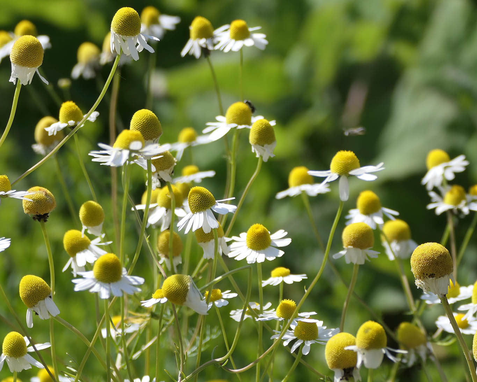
Between the chamomile flower located at 345,170 and the yellow disc floret located at 431,261, the one more in the foreground is the yellow disc floret.
Between pixel 296,182 and pixel 83,237, the one more in the foreground is pixel 83,237.
The range from the camera to pixel 365,200 is 258 mm.
The range from the camera to pixel 231,117 is 254 mm.
The straight-line distance between pixel 231,117 and the chamomile flower located at 345,170 is 41 mm.
